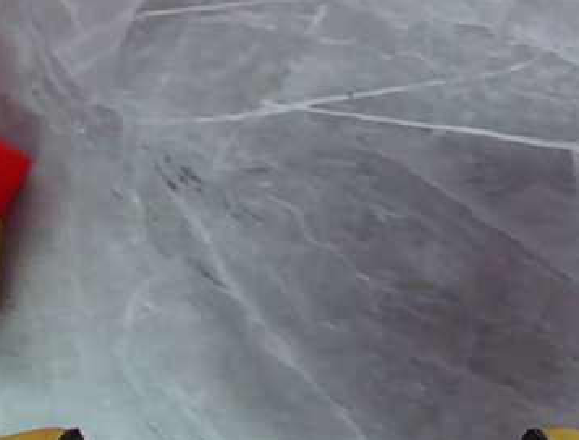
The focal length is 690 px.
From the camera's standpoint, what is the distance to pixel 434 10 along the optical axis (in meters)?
0.189

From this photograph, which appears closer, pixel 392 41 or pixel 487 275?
pixel 487 275

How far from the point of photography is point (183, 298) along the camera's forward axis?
0.192 metres

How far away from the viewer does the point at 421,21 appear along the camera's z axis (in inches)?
7.46

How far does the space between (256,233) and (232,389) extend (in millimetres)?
44

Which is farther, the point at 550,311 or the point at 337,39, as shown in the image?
the point at 337,39

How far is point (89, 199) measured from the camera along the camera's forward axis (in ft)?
0.681

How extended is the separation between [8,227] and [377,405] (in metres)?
0.131

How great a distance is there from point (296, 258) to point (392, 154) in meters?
0.038

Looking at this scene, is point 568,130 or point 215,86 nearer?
point 568,130

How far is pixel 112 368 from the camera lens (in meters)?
0.193

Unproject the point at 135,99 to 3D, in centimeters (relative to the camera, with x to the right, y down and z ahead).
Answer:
(-4.9, -3.7, 21.1)

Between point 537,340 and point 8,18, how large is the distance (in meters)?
0.213

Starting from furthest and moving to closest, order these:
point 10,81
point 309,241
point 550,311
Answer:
1. point 10,81
2. point 309,241
3. point 550,311

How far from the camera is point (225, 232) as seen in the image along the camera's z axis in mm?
192

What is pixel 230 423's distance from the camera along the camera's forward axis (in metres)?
0.180

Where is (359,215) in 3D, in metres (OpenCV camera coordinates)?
(0.019, -0.001, 0.183)

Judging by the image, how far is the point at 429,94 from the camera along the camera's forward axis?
184 mm

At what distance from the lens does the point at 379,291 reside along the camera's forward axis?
0.177 meters

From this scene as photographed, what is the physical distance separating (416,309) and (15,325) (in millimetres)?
125

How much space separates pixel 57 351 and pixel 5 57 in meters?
0.111

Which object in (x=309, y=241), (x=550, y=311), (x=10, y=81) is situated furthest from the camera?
(x=10, y=81)

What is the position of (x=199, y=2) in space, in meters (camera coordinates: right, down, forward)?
(-0.029, -0.070, 0.212)
